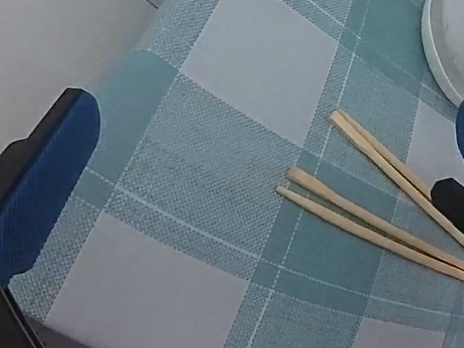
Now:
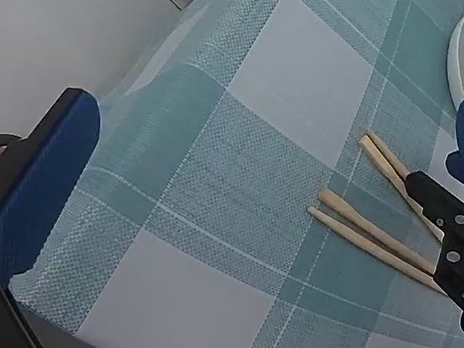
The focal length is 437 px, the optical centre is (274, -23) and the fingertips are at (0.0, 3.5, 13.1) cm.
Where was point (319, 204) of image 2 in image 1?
[289, 183]
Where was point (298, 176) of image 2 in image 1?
[263, 155]
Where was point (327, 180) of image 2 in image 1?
[295, 158]
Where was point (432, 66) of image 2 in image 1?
[405, 38]
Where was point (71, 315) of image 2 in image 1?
[39, 302]
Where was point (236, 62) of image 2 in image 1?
[188, 43]
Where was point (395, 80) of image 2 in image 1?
[364, 54]
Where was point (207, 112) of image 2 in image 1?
[162, 94]
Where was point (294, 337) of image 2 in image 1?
[274, 323]
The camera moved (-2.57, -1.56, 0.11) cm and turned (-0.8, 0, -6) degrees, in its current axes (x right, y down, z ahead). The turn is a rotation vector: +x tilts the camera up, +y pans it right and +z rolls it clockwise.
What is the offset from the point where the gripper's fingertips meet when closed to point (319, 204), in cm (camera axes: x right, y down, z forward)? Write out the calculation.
Same point in image 1: (289, 183)
Lens distortion: too large to triangulate
Estimated depth ≈ 19.7 cm
Right of the camera ≈ 2.3 cm
Down from the camera ≈ 11.4 cm
From the fingertips = (right, down, depth) − fingertips = (2.3, 11.4, 19.7) − (0.0, 3.5, 13.1) = (2.3, 7.9, 6.6) cm
If I closed now, would that point be between the fingertips? no
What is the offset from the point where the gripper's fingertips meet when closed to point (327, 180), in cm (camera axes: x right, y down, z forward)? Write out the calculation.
Same point in image 1: (295, 158)
Lens distortion: too large to triangulate
Estimated depth ≈ 20.6 cm
Right of the camera ≈ 2.7 cm
Down from the camera ≈ 10.4 cm
From the fingertips = (right, down, depth) − fingertips = (2.7, 10.4, 20.6) − (0.0, 3.5, 13.1) = (2.7, 6.9, 7.5) cm
If I closed now, would that point be between the fingertips? no
